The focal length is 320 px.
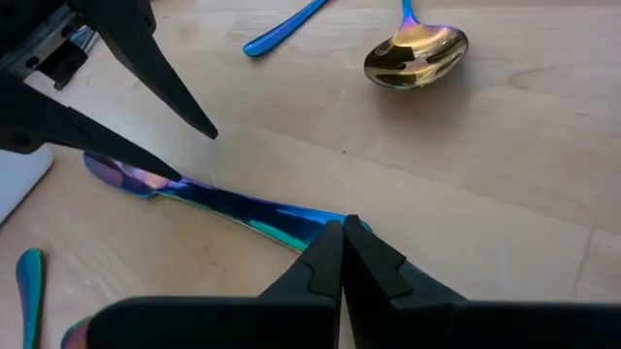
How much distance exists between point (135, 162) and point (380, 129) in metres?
0.107

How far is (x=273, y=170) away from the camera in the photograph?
0.132m

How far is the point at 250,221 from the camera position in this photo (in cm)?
12.1

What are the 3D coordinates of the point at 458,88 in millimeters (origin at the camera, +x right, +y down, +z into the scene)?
(56, -33, 119)

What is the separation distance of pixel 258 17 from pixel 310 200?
14.3cm

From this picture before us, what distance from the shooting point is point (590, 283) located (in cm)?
7.8

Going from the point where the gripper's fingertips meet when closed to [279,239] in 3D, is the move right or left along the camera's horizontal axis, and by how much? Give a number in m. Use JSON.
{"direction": "left", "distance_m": 0.022}

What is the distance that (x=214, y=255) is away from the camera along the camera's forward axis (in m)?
0.124

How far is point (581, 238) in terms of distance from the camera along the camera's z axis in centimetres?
8.3

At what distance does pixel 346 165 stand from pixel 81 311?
0.133 metres

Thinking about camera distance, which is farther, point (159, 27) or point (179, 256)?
point (159, 27)

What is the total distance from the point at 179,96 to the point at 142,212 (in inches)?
2.36

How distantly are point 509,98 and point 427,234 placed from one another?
2.24 inches

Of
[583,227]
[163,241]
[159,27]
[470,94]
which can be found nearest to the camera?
[583,227]

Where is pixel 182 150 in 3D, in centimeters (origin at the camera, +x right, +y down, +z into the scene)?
(-6.7, -1.3, 16.4)

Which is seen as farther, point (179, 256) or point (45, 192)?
point (45, 192)

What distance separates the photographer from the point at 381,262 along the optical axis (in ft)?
0.239

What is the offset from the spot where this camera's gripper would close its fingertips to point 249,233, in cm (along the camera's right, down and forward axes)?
(-3.5, 0.4, 1.4)

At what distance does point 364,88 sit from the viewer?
0.450ft

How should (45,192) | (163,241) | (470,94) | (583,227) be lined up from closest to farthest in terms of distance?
(583,227), (470,94), (163,241), (45,192)

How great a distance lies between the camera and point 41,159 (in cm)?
21.2

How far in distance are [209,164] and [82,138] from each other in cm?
5.1

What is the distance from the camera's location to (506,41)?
0.120 metres

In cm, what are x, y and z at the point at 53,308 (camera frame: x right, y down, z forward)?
(-12.0, 6.2, 14.6)

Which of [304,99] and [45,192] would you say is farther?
[45,192]

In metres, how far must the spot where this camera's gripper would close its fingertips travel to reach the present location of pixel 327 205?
0.010

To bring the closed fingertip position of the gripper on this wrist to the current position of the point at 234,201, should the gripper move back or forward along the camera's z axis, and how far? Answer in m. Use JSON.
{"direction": "forward", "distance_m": 0.020}
